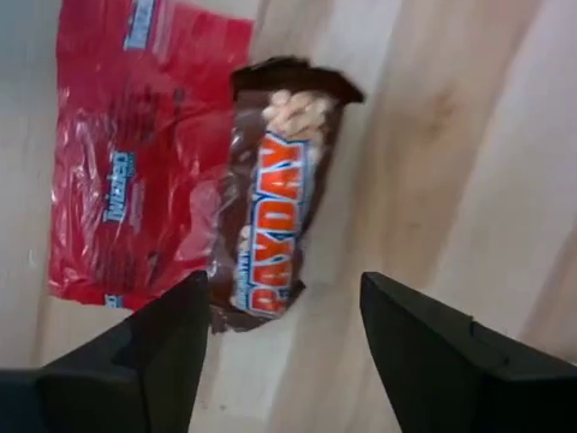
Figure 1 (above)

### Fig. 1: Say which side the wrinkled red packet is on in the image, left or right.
Left

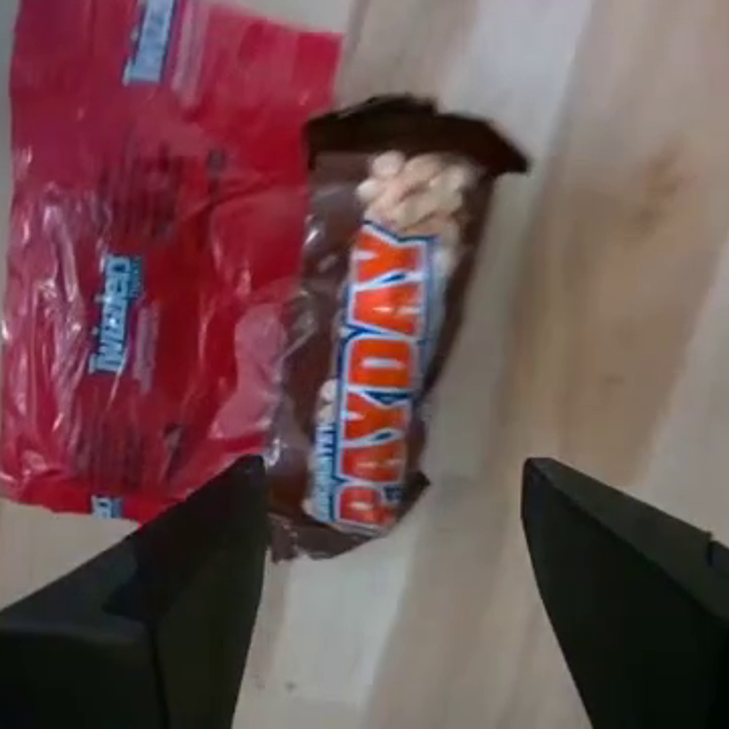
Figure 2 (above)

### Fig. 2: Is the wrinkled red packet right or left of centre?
Left

